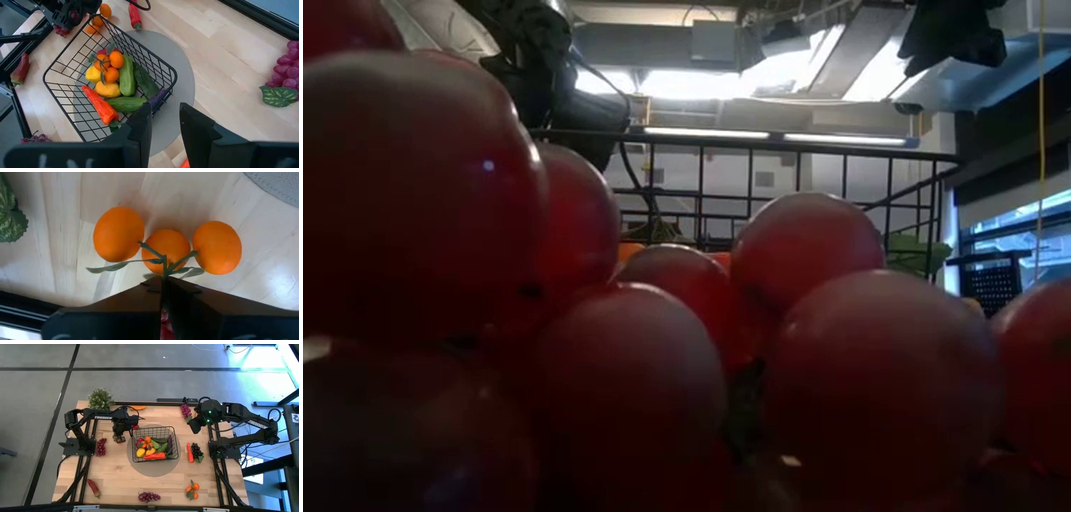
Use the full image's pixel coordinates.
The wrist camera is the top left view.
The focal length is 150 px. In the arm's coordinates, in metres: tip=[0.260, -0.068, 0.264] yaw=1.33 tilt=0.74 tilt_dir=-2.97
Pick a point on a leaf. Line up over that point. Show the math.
Leaf: at (276, 96)
Going straight down, the gripper lands at: (194, 124)
Gap right in the image ≈ 0.163 m
Gap up in the image ≈ 0.048 m
Image right, in the arm's axes = (cos(yaw), sin(yaw)) = (cos(1.33), sin(1.33)) = (0.238, 0.971)
Image up, in the arm's axes = (-sin(yaw), cos(yaw)) = (-0.971, 0.238)
Move = gap right · image right + gap up · image up = 0.163 · (0.238, 0.971) + 0.048 · (-0.971, 0.238) = (-0.008, 0.170) m
Goal = tip + move = (0.260, -0.068) + (-0.008, 0.170) = (0.252, 0.102) m
Length of the move = √((-0.008)² + 0.170²) = 0.170 m
Lined up already (within 0.02 m)? 0.170 ≥ 0.02, so no
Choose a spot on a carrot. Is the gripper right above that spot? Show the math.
Carrot: at (100, 105)
Going straight down, the gripper lands at: (194, 124)
Gap right in the image ≈ -0.214 m
Gap up in the image ≈ 0.045 m
Image right, in the arm's axes = (cos(yaw), sin(yaw)) = (cos(1.33), sin(1.33)) = (0.238, 0.971)
Image up, in the arm's axes = (-sin(yaw), cos(yaw)) = (-0.971, 0.238)
Move = gap right · image right + gap up · image up = -0.214 · (0.238, 0.971) + 0.045 · (-0.971, 0.238) = (-0.095, -0.197) m
Goal = tip + move = (0.260, -0.068) + (-0.095, -0.197) = (0.165, -0.265) m
Length of the move = √((-0.095)² + (-0.197)²) = 0.219 m
Lined up (within 0.02 m)? 0.219 ≥ 0.02, so no
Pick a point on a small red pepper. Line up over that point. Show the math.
Small red pepper: at (134, 16)
Going straight down, the gripper lands at: (194, 124)
Gap right in the image ≈ -0.144 m
Gap up in the image ≈ 0.315 m
Image right, in the arm's axes = (cos(yaw), sin(yaw)) = (cos(1.33), sin(1.33)) = (0.238, 0.971)
Image up, in the arm's axes = (-sin(yaw), cos(yaw)) = (-0.971, 0.238)
Move = gap right · image right + gap up · image up = -0.144 · (0.238, 0.971) + 0.315 · (-0.971, 0.238) = (-0.340, -0.065) m
Goal = tip + move = (0.260, -0.068) + (-0.340, -0.065) = (-0.080, -0.133) m
Length of the move = √((-0.340)² + (-0.065)²) = 0.346 m
Lined up already (within 0.02 m)? 0.346 ≥ 0.02, so no
